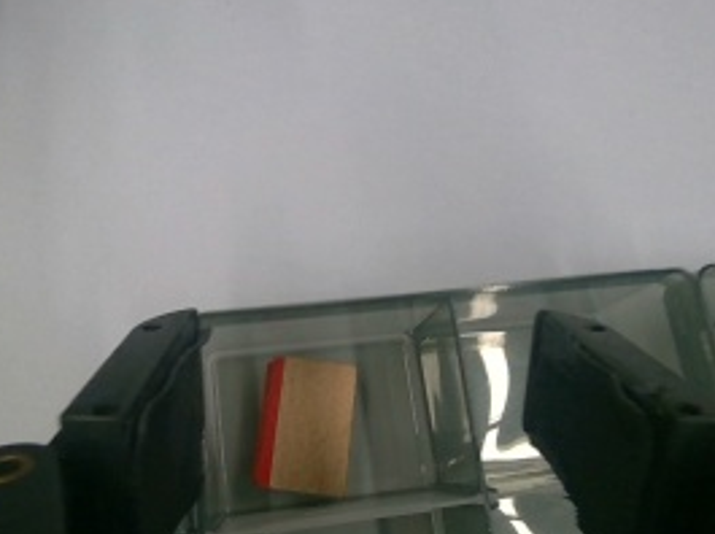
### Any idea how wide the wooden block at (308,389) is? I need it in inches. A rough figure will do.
Best guess: 1 in.

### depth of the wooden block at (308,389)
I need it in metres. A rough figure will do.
It's about 0.16 m away.

